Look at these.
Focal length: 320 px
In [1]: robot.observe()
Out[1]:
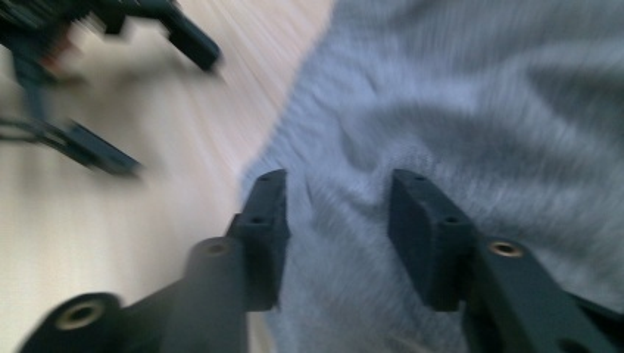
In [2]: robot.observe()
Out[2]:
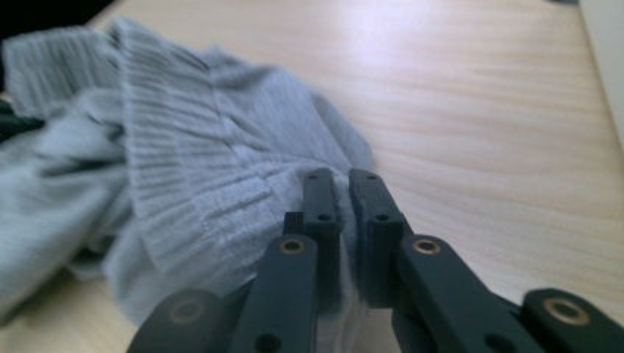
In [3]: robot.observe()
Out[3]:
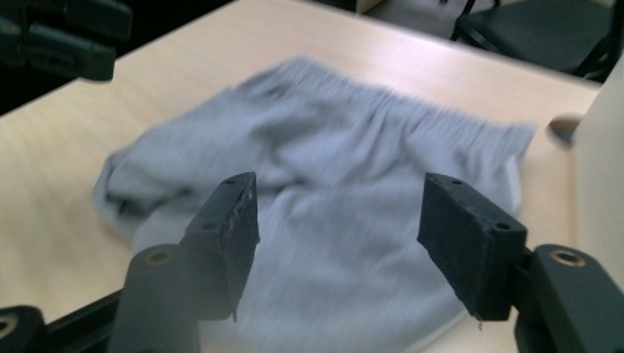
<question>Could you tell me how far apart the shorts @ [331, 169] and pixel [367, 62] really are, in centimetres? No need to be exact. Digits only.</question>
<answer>20</answer>
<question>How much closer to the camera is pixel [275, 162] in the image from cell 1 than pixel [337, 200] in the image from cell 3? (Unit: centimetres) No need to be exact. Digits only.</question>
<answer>6</answer>
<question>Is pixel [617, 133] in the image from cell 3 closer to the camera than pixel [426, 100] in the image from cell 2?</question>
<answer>nope</answer>
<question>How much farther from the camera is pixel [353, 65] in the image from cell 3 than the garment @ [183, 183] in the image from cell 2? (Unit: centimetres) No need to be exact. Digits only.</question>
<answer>26</answer>
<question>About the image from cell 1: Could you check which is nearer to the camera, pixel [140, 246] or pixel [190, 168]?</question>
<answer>pixel [140, 246]</answer>
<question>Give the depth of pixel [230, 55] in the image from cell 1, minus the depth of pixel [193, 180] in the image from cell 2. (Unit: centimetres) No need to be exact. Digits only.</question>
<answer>11</answer>
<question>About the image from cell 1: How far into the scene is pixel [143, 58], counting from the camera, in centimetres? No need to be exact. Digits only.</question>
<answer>26</answer>
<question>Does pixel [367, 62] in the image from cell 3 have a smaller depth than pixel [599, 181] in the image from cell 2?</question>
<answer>nope</answer>
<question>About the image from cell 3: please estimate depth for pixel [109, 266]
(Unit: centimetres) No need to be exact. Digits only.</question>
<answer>26</answer>
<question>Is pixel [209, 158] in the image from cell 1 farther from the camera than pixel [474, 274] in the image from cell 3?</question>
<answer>yep</answer>
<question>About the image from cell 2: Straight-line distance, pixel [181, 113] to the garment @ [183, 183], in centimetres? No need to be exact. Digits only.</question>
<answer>4</answer>
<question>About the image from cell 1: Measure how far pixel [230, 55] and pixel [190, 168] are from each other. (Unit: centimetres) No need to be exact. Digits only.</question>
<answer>11</answer>
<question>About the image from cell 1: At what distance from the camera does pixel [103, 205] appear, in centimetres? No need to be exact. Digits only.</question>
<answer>18</answer>
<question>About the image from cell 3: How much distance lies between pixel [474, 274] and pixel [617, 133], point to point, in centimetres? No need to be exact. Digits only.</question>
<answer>23</answer>
